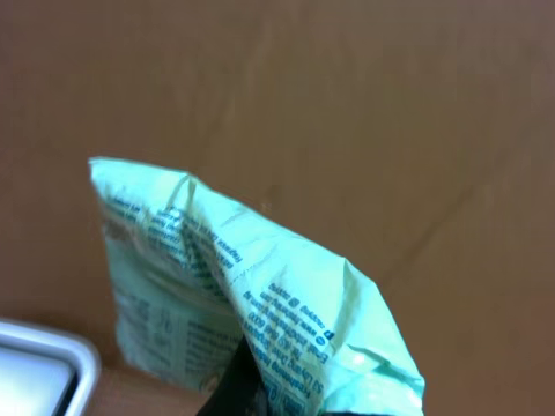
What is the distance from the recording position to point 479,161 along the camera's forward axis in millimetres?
200

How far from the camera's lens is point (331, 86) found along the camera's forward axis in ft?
0.62

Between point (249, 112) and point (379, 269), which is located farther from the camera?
point (379, 269)

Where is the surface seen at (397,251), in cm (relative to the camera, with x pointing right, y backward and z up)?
(7.8, -24.0, -2.8)

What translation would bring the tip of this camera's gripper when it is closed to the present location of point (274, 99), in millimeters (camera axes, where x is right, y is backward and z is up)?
(-8, -102, 91)

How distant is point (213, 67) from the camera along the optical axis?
0.19m

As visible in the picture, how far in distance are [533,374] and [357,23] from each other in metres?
0.31

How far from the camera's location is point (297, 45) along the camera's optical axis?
18.1 cm

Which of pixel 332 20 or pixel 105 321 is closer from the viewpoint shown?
pixel 332 20

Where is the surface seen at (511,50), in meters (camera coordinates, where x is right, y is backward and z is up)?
(0.111, -0.168, 0.075)

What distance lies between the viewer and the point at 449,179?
8.19 inches

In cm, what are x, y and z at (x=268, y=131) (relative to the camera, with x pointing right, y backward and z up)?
(-0.4, -20.6, 4.2)

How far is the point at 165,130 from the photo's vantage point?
0.703 feet

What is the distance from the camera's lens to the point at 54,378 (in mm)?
233

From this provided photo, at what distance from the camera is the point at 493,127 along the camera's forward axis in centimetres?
18.8

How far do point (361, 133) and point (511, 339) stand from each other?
8.11 inches

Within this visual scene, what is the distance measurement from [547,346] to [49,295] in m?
0.39

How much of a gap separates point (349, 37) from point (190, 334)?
5.83 inches

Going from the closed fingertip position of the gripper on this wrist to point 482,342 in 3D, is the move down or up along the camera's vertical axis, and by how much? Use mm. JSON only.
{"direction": "down", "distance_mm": 70}

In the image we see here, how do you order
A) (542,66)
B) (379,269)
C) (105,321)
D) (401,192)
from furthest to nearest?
(105,321), (379,269), (401,192), (542,66)

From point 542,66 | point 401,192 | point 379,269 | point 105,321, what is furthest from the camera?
point 105,321

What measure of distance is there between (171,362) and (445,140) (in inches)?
6.65

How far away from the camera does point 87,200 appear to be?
25.0 cm

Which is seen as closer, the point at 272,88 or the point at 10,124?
the point at 272,88

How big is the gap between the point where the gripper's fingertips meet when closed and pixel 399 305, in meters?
0.19

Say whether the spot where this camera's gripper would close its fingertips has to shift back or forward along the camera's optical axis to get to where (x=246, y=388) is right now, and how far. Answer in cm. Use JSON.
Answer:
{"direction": "back", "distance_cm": 2.8}

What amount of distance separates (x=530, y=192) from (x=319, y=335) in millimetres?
196
